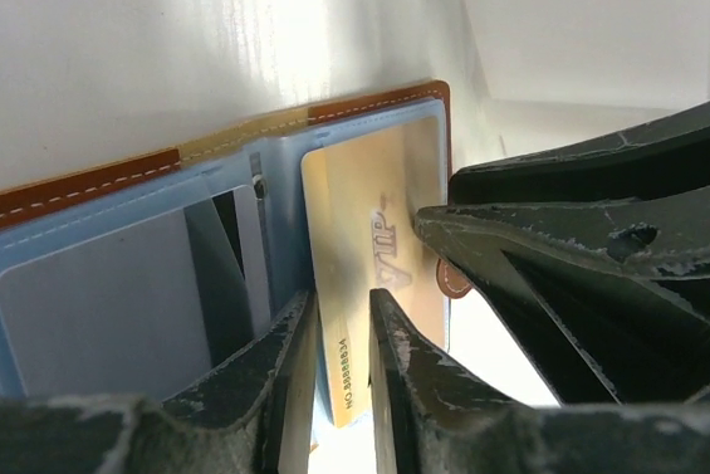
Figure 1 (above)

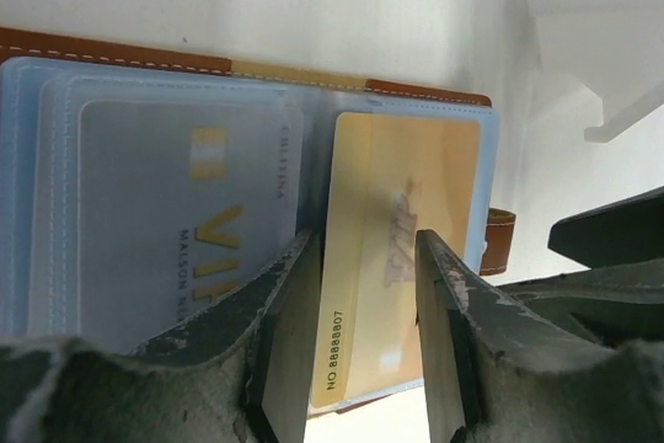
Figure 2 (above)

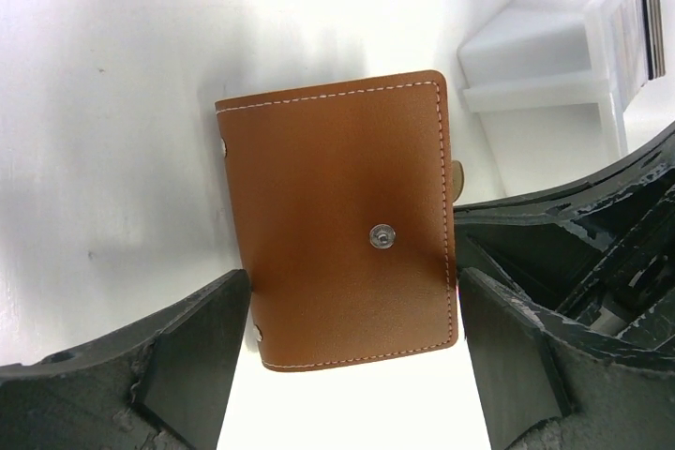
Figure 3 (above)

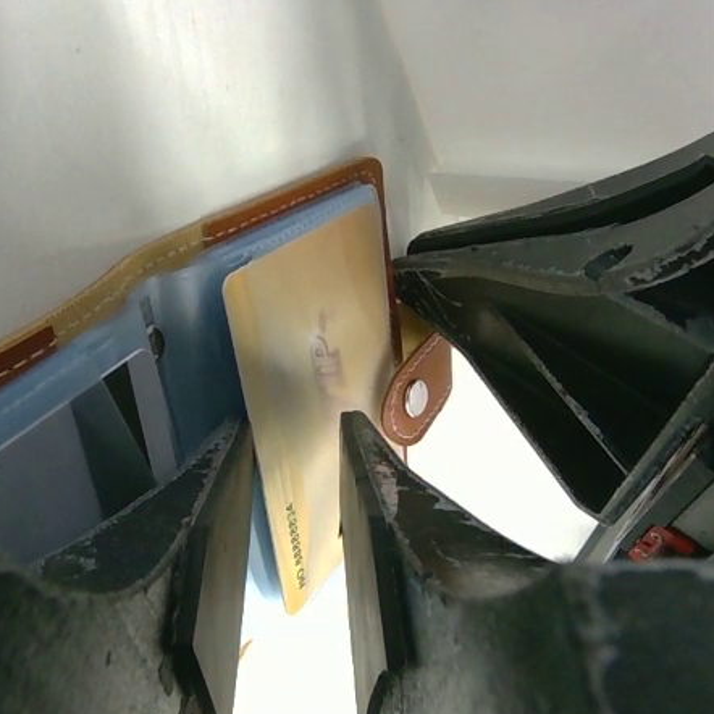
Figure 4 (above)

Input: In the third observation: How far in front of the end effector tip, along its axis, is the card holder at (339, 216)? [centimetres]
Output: 1.2
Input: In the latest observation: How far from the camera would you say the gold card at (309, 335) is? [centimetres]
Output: 14.9
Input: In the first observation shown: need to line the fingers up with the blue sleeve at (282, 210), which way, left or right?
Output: left
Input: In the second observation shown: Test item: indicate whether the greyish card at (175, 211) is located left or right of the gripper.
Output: left
